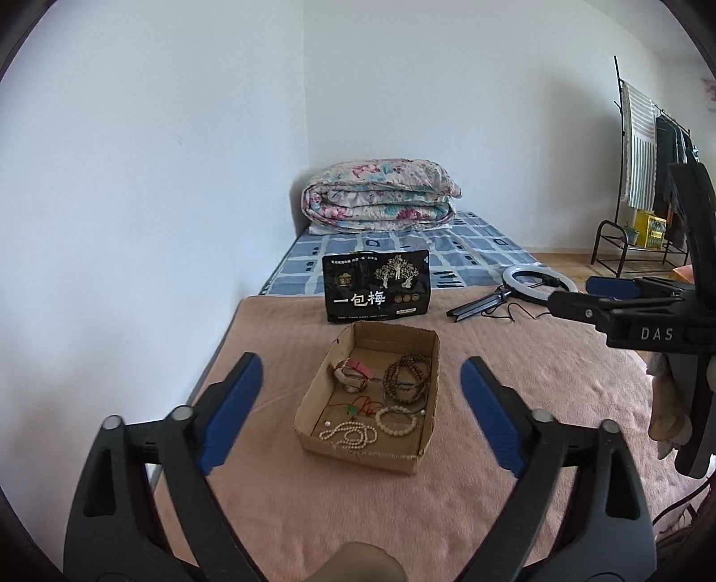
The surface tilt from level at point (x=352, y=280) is 74 deg.
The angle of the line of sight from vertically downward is 62 deg.
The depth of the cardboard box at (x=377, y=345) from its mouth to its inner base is 55 millimetres.
